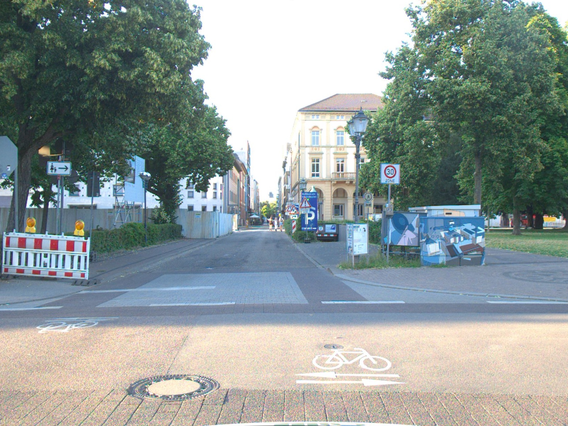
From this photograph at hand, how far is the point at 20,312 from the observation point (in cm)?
956

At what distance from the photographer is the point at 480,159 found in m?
30.9

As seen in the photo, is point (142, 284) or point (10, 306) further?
point (142, 284)

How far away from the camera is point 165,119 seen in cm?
1715

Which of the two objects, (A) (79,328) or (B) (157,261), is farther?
(B) (157,261)

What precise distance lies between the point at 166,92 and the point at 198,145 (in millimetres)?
24506

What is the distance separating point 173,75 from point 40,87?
4.55 meters

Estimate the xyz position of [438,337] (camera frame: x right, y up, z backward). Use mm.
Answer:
(1874, -1430, -6931)

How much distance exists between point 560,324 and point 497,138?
2119cm

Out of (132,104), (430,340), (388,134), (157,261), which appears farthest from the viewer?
(388,134)

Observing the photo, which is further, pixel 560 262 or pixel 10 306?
pixel 560 262

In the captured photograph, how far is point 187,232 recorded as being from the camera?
43743 millimetres

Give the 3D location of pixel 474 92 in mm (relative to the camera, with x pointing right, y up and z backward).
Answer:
(8591, 5153, -25691)

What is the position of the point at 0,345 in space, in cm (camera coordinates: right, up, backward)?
(-326, -145, -662)

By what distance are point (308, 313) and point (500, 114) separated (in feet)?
77.8

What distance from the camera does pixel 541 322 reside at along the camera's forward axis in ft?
26.5

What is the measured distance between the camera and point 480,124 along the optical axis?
27.4 m

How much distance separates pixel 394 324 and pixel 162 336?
120 inches

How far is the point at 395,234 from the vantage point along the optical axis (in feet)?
58.8

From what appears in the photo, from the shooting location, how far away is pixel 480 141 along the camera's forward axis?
29.8 metres

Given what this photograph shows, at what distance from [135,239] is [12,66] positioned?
48.5 ft

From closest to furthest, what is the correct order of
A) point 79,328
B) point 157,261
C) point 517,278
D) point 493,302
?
point 79,328, point 493,302, point 517,278, point 157,261

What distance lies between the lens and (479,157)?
30.9m
